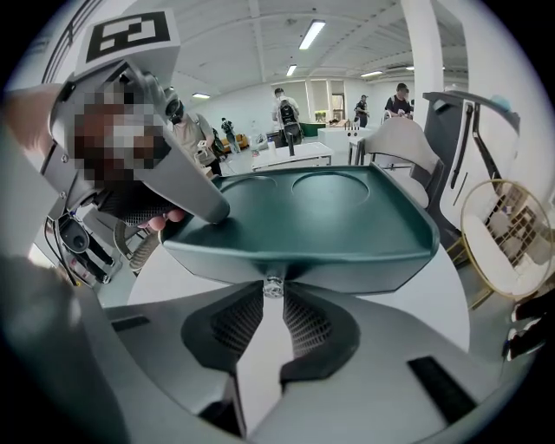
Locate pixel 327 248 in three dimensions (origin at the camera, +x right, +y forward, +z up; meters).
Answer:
(0.036, 0.086, -0.021)

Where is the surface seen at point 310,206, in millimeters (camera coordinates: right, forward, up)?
(34, 120, 10)

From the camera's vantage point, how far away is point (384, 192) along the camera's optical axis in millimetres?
112

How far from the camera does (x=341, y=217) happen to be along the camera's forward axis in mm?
103

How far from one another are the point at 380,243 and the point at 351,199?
52mm

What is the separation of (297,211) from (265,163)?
103.3 cm

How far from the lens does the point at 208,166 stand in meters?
1.427

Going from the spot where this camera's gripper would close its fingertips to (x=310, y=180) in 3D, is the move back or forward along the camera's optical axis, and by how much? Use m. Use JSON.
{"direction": "forward", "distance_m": 0.048}

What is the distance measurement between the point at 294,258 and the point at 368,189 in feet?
0.363

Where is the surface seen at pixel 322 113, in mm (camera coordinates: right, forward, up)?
(2132, 4767, 4716)

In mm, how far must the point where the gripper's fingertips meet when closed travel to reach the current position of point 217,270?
61

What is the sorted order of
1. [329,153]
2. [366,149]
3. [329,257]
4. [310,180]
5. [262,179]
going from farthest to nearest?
[329,153], [366,149], [262,179], [310,180], [329,257]

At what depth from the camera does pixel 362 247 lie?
0.260ft

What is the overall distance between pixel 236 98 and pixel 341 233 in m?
6.414

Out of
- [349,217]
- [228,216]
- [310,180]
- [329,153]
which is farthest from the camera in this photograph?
[329,153]

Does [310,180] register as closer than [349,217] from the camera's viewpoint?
No

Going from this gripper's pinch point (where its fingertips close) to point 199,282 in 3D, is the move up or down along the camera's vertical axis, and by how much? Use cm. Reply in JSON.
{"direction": "down", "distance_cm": 3.8}

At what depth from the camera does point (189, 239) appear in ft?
0.375

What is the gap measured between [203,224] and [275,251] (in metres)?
0.085

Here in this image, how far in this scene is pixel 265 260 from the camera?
0.097 m

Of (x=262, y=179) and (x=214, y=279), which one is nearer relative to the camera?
(x=214, y=279)

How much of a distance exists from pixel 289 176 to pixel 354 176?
83mm

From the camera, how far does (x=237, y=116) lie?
454.4cm

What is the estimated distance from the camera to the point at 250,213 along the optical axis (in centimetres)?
12.9

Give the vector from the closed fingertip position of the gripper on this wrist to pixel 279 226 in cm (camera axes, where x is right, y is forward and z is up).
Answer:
(1.1, 0.3, 4.6)

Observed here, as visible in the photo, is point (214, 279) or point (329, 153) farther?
point (329, 153)

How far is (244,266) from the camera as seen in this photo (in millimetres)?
111
